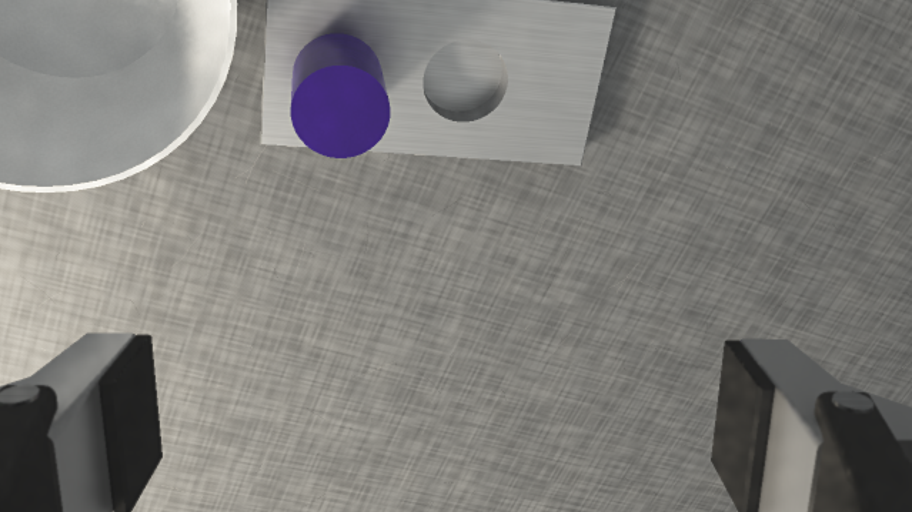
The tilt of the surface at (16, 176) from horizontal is 81°.
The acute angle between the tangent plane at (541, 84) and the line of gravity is 90°.
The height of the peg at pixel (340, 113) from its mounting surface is 3.2 centimetres.
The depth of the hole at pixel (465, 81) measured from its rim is 1.0 centimetres.
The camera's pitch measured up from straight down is 32°.
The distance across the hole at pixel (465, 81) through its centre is 2.8 centimetres.
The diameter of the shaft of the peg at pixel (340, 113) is 2.8 centimetres.
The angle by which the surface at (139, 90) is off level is 59°.
